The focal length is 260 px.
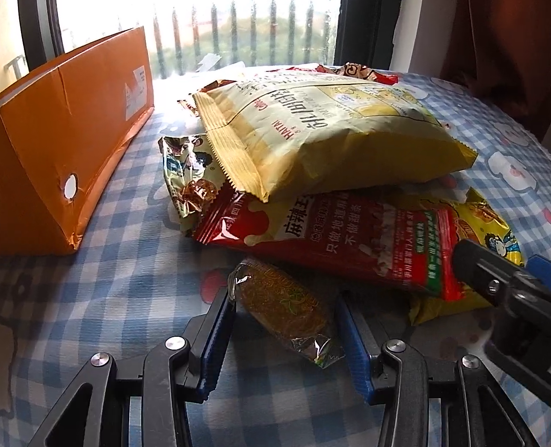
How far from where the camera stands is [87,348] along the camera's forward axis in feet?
0.345

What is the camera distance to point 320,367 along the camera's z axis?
10.8cm

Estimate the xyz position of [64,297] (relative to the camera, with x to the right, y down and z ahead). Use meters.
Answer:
(-0.136, 0.047, 0.124)

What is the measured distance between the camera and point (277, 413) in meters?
0.093

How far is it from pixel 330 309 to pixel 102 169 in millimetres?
205

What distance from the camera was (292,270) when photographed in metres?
0.135

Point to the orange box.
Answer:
(38, 152)

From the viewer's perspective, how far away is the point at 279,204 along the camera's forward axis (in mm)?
128

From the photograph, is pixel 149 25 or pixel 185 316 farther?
pixel 149 25

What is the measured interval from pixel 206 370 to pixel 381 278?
0.080 m

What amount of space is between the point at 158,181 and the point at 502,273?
0.223m

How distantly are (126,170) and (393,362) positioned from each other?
23.7cm

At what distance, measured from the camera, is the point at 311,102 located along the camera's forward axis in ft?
0.418

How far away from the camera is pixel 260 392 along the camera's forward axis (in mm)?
100

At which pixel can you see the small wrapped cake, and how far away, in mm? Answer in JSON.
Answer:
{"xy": [281, 306], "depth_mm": 108}

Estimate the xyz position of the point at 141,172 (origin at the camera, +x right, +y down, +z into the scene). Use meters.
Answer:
(-0.115, -0.044, 0.203)

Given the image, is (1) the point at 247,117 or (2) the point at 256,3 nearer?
(1) the point at 247,117

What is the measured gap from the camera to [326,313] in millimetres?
111

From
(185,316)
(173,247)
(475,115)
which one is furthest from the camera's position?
(475,115)
